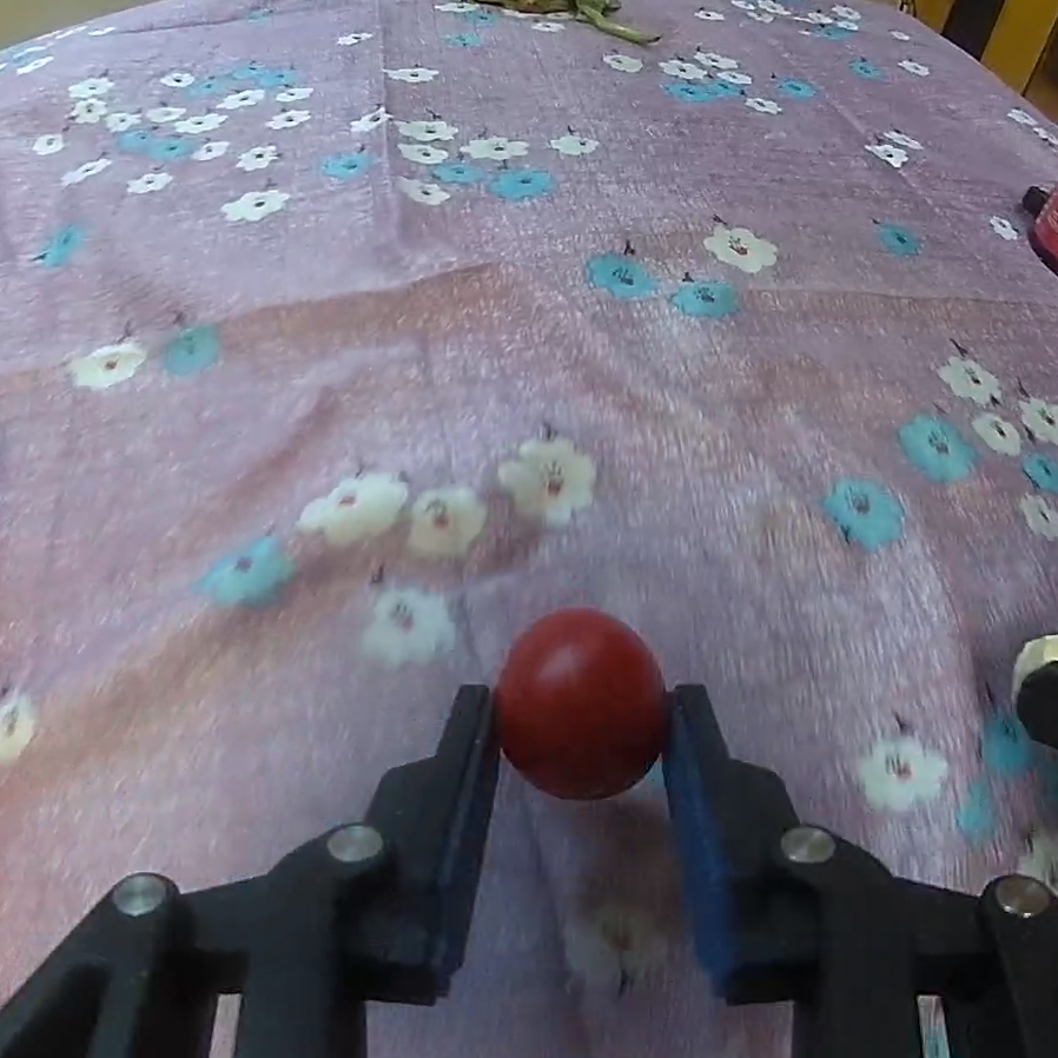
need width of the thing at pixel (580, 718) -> 2.7 centimeters
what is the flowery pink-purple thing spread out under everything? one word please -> tablecloth
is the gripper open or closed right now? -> it's partly open, with its jaws closed around something round.
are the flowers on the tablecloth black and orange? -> no, the flowers on the tablecloth are white and blue.
